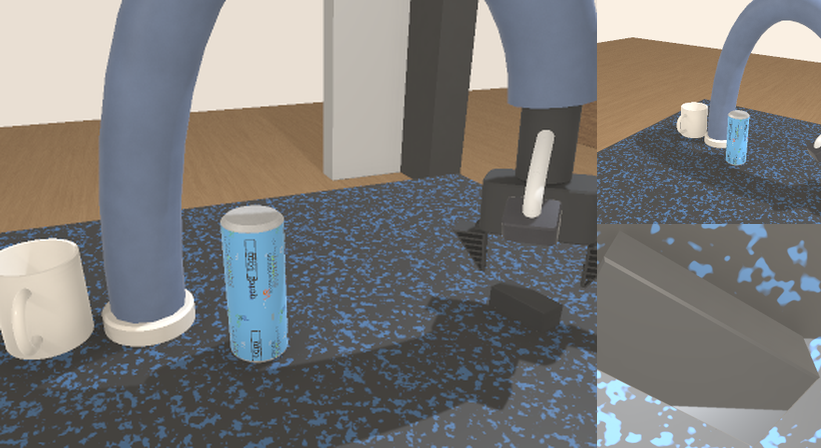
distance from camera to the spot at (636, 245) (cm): 11.3
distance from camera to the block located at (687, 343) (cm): 10.6
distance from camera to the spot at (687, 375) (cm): 11.1
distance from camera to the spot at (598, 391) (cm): 14.1
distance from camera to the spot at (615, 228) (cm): 11.5
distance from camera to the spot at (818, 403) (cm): 14.5
